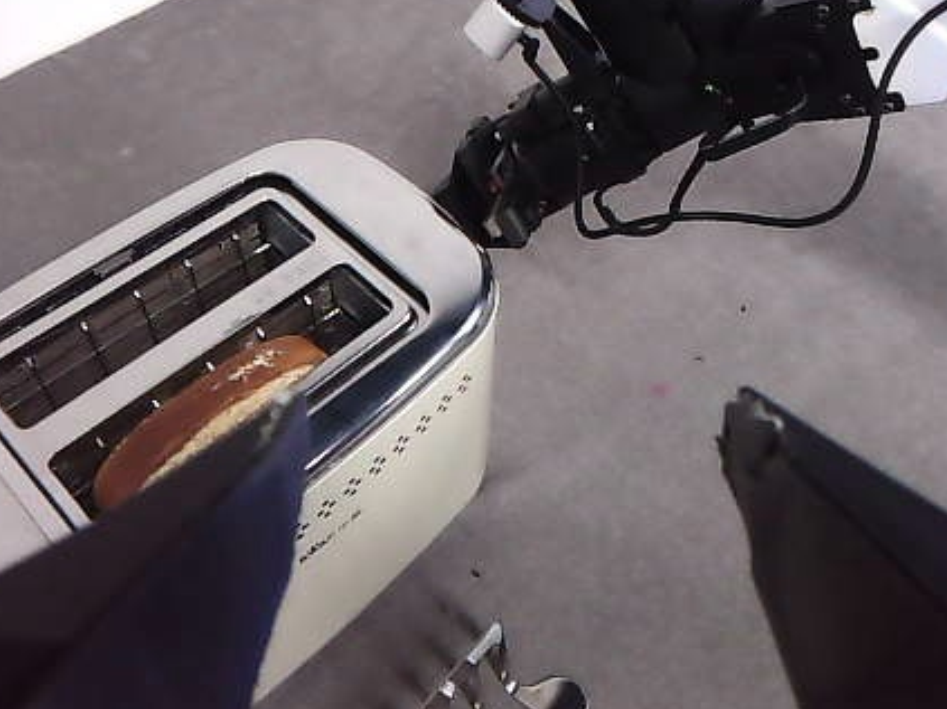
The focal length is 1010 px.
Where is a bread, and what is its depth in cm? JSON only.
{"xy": [227, 396], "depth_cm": 39.4}
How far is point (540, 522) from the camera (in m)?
0.562
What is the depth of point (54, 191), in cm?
69.7
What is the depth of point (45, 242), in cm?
66.7
